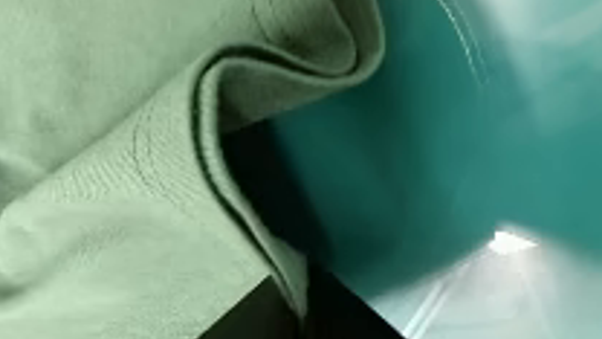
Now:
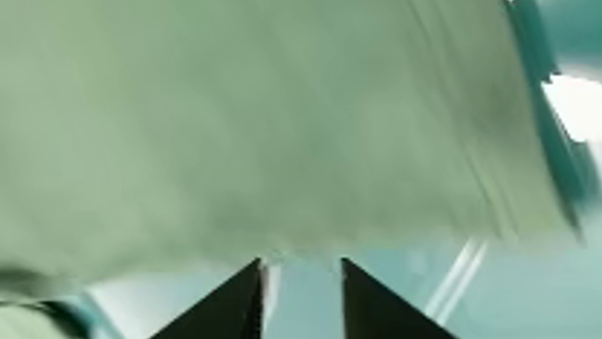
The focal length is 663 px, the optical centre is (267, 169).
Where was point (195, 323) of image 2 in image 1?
on the gripper
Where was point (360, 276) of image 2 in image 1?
on the gripper
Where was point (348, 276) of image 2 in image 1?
on the gripper
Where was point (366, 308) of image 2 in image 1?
on the gripper
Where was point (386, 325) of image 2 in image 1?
on the gripper
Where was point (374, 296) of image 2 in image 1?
on the gripper
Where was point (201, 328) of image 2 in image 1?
on the gripper
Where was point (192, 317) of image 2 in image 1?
on the gripper
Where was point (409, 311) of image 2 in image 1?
on the gripper
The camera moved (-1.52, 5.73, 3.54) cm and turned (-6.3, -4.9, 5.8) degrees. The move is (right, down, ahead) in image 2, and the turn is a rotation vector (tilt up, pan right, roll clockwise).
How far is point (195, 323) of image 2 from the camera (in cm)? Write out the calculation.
Match in image 1: it moves with the camera, so can't triangulate
Depth by eye ≈ 15.1 cm
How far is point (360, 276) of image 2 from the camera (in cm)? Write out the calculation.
Match in image 1: it moves with the camera, so can't triangulate
Depth by eye ≈ 18.0 cm
